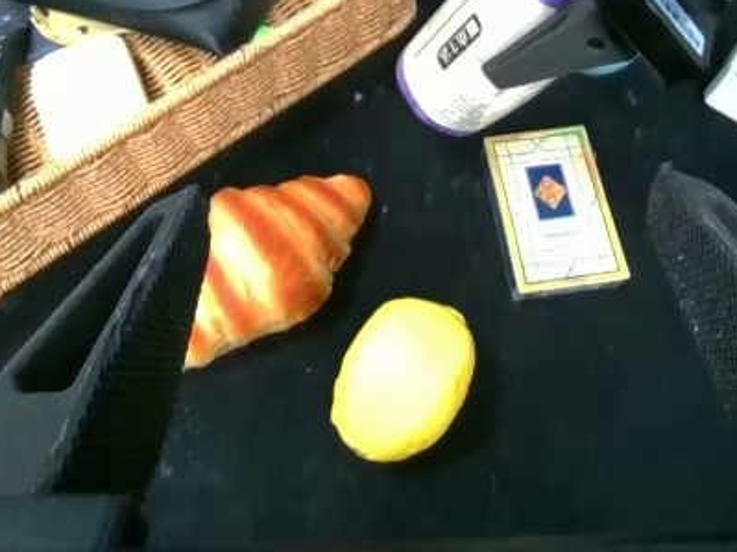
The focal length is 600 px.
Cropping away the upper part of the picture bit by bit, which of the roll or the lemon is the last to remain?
the lemon
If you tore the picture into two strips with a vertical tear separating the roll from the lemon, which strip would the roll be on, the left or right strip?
right
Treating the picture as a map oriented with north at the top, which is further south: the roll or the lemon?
the lemon
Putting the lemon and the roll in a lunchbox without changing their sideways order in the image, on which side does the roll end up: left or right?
right
